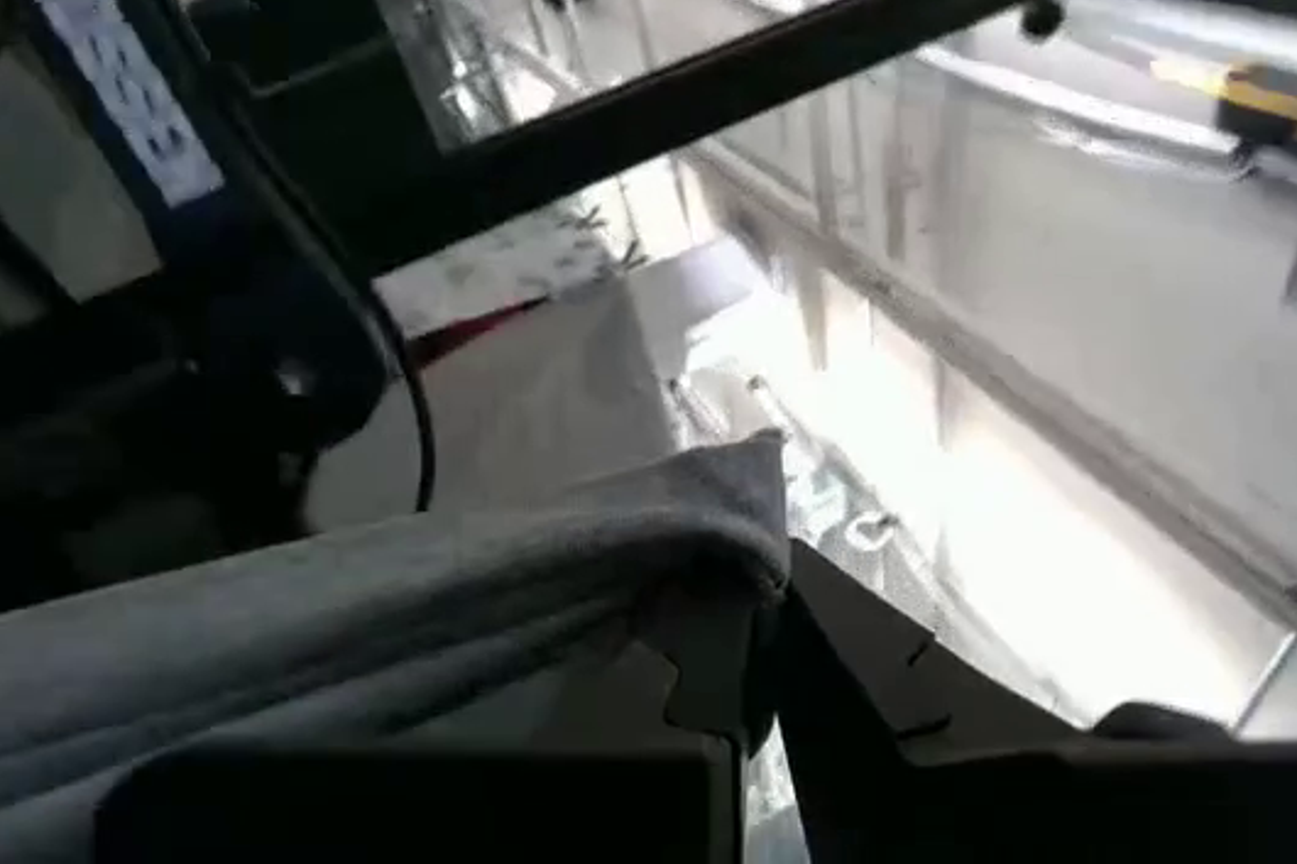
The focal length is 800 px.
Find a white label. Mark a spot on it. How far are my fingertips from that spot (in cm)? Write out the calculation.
Where the fingertips would meet: pixel (760, 571), depth ≈ 11.0 cm
White label: pixel (138, 106), depth ≈ 24.4 cm
Ahead = object depth − fingertip depth = 24.4 − 11.0 = 13.4 cm
Right of the fingertips ≈ -18.1 cm
Down from the fingertips ≈ -12.1 cm
Straight-line distance = √(ahead² + right² + down²) = √(13.4² + (-18.1)² + (-12.1)²) = 25.6 cm
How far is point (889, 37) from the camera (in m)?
0.449
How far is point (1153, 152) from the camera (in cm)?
202.6
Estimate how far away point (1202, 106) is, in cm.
186.5
